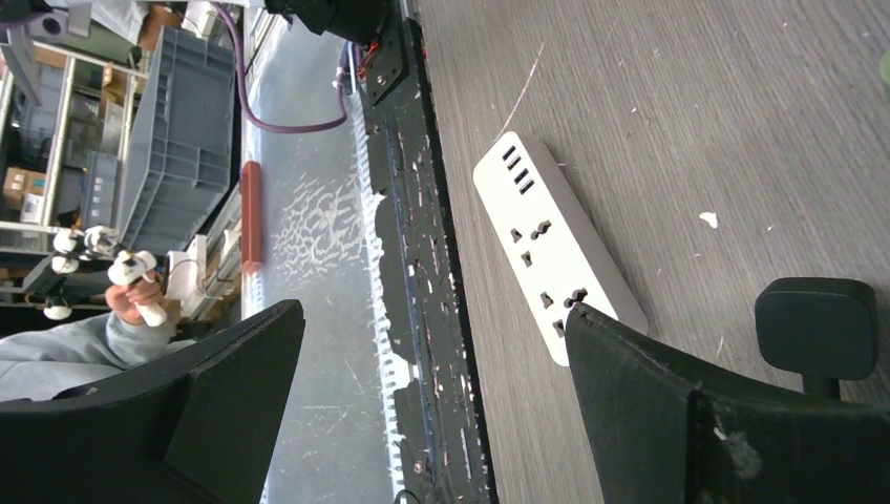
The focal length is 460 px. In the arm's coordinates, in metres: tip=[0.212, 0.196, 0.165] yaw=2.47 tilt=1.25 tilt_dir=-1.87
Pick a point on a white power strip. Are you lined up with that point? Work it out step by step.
White power strip: pixel (567, 272)
Going straight down, the gripper lands at: (647, 329)
Error right in the picture ≈ -0.030 m
Error up in the picture ≈ 0.033 m
Picture right, in the arm's axes = (cos(yaw), sin(yaw)) = (cos(2.47), sin(2.47)) = (-0.783, 0.622)
Picture up, in the arm's axes = (-sin(yaw), cos(yaw)) = (-0.622, -0.783)
Move = error right × picture right + error up × picture up = -0.030 × (-0.783, 0.622) + 0.033 × (-0.622, -0.783) = (0.003, -0.044) m
Target = tip + move = (0.212, 0.196) + (0.003, -0.044) = (0.215, 0.152) m
Length of the move = √(0.003² + (-0.044)²) = 0.044 m
Lined up (within 0.02 m)? 0.044 ≥ 0.02, so no
